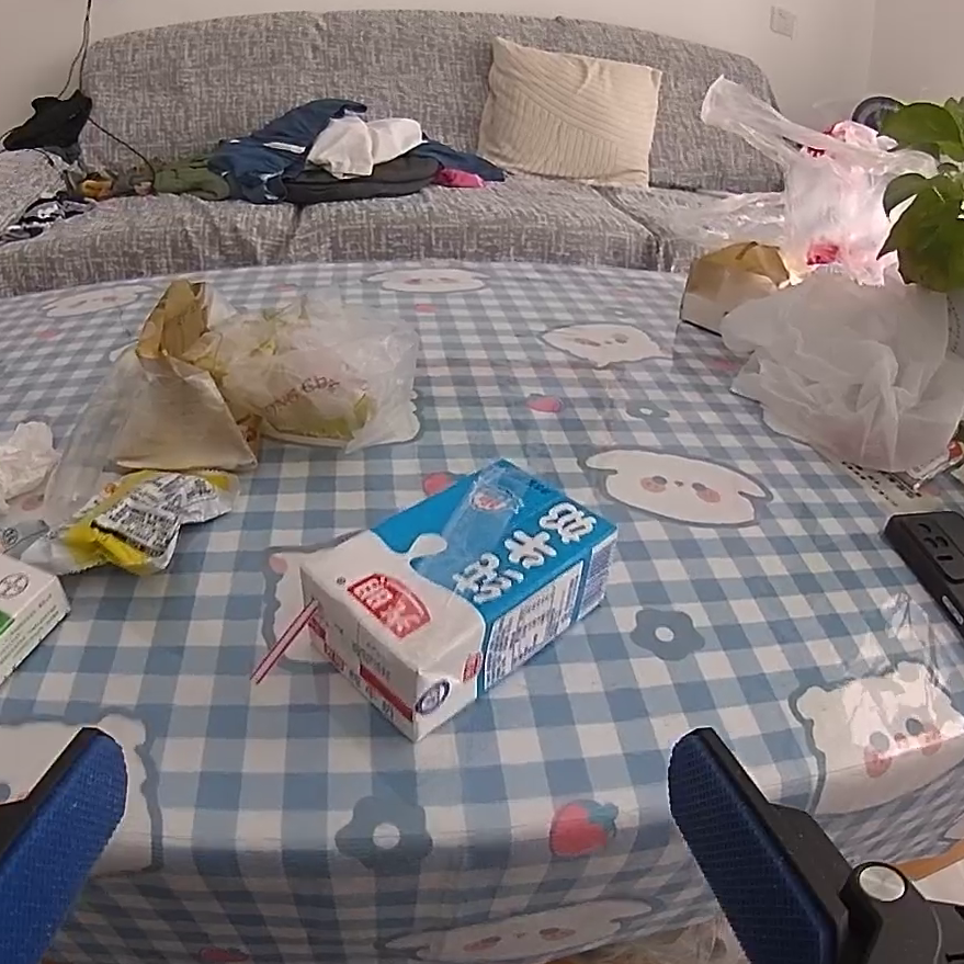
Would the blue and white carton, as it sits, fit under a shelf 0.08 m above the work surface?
Yes
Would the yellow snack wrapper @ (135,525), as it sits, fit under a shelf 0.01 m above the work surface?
No
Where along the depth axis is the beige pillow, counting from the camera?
1.350 m
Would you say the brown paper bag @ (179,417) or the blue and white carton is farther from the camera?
The brown paper bag
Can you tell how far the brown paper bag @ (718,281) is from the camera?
0.521 m
